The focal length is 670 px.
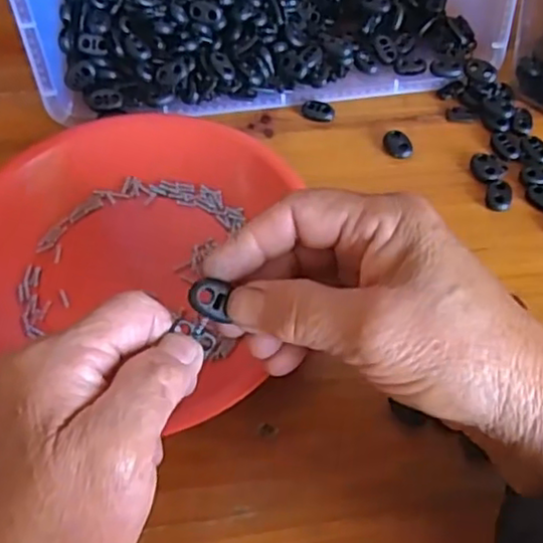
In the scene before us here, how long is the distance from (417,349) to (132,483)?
9.9 cm

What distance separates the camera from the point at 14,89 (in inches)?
18.40

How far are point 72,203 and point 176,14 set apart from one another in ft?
0.461

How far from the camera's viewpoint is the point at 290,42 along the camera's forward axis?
1.456 feet

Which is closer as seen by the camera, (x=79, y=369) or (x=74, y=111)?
(x=79, y=369)

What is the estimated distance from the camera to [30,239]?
380mm

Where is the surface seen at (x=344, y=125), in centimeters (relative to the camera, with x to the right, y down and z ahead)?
(4.8, -9.6, 43.2)

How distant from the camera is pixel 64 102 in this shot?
424 mm

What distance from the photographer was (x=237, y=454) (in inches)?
12.81

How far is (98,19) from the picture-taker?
428 millimetres

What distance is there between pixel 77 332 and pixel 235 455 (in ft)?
0.414

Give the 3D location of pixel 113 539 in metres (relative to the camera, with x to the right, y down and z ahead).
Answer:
(-0.048, 0.081, 0.210)

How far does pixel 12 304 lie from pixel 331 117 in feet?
0.735

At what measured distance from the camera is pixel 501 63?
0.433 metres

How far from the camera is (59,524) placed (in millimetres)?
205

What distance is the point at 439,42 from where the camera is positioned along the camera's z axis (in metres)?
0.457

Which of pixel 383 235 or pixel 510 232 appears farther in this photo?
pixel 510 232

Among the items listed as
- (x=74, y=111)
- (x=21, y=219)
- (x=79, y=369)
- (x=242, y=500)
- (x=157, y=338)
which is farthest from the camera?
(x=74, y=111)

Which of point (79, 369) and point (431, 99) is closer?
point (79, 369)

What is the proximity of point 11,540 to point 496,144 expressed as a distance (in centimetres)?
34.5

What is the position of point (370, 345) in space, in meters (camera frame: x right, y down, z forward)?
(0.033, 0.024, 0.220)

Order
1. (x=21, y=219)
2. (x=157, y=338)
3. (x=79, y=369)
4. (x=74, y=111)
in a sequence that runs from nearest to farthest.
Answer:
(x=79, y=369) < (x=157, y=338) < (x=21, y=219) < (x=74, y=111)

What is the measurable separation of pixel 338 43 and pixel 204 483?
0.291 m
